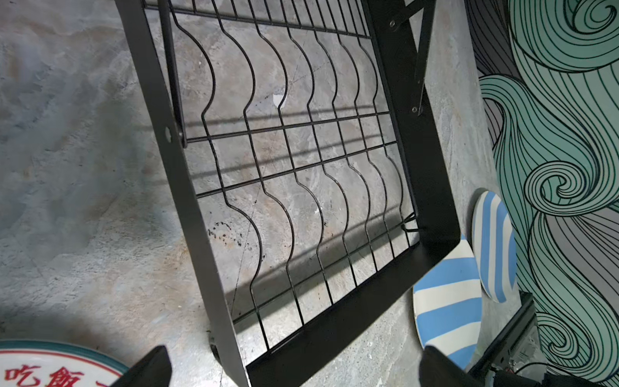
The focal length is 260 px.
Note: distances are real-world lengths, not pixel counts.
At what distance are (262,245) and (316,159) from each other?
0.10 m

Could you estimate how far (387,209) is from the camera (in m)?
0.33

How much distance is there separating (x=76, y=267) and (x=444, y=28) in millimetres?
654

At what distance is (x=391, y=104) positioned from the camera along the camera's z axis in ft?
1.08

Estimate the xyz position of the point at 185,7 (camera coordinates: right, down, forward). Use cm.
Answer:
(-10.0, -13.8, 20.9)

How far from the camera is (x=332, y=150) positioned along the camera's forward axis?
0.929 ft

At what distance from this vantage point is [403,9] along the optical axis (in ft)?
0.96

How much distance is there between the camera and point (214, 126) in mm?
209

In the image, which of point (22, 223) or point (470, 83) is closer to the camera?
point (22, 223)

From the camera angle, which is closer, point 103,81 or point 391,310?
point 103,81

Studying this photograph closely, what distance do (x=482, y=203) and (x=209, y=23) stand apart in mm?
531

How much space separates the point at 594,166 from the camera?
553 millimetres

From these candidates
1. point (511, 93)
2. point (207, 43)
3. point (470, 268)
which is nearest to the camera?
point (207, 43)

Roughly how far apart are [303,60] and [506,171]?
61.5 cm

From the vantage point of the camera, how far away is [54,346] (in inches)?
4.96

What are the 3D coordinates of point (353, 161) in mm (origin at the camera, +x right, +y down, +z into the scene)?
(49, -33, 302)

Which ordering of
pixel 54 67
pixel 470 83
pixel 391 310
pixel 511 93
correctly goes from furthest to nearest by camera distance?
1. pixel 511 93
2. pixel 470 83
3. pixel 391 310
4. pixel 54 67

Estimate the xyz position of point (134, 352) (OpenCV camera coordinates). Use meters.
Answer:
(-0.115, 0.097, 0.159)

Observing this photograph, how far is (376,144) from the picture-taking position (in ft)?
1.09

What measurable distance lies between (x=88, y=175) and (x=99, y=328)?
0.296 ft

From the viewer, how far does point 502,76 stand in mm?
642

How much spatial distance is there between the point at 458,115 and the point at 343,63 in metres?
0.32

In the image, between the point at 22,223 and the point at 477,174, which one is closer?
the point at 22,223
